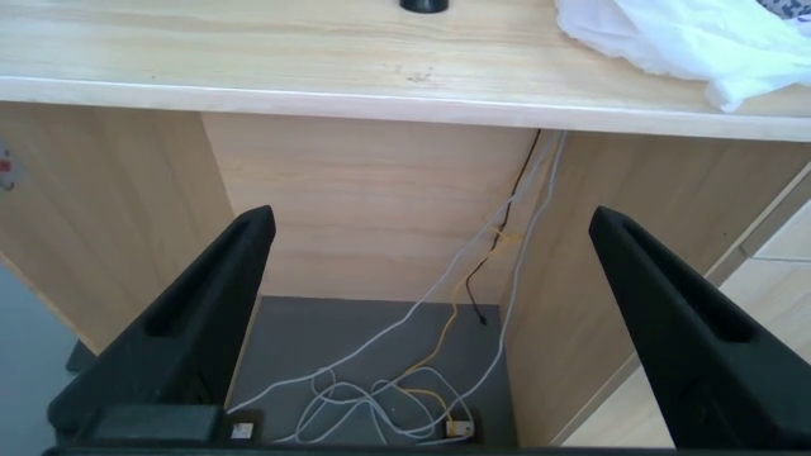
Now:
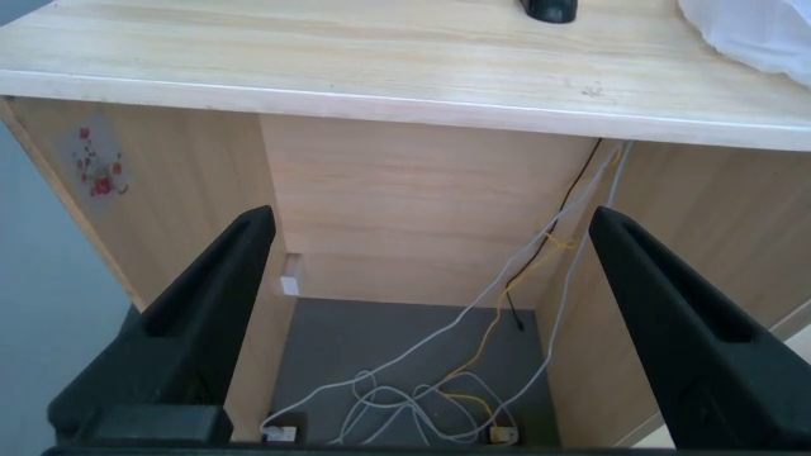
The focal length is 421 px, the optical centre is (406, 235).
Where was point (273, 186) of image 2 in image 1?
[223, 186]
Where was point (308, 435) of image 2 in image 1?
[264, 431]
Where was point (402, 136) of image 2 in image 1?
[342, 132]
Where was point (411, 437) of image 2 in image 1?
[367, 433]
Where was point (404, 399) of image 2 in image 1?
[362, 395]
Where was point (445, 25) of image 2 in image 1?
[303, 17]
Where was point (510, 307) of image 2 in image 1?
[470, 302]
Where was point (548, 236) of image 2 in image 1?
[495, 230]
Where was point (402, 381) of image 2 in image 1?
[361, 377]
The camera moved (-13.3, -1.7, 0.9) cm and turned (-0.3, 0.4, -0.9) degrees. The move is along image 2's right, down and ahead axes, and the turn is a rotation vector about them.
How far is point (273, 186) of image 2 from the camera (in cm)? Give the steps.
In image 1: (223, 186)
Lens distortion: small
With the camera's turn undone = (223, 186) rotated by (0.3, -0.4, 0.9) degrees = (220, 181)
Disparity in x = 220 − 273 = -53 px
Pixels from centre = 220 − 406 = -186 px
Depth = (focal length × move right − pixels from centre × move ahead) ÷ disparity = (421 × (-13.3) − (-186) × 0.9) ÷ (-53) = (-5599.3 − (-167.4)) ÷ (-53) = -5431.9 ÷ (-53) = 102.5 cm
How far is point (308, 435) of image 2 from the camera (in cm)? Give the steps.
In image 1: (264, 431)
Lens distortion: small
With the camera's turn undone = (264, 431) rotated by (0.3, -0.4, 0.9) degrees = (258, 427)
Disparity in x = 258 − 308 = -50 px
Pixels from centre = 258 − 406 = -148 px
Depth = (focal length × move right − pixels from centre × move ahead) ÷ disparity = (421 × (-13.3) − (-148) × 0.9) ÷ (-50) = (-5599.3 − (-133.2)) ÷ (-50) = -5466.1 ÷ (-50) = 109.3 cm
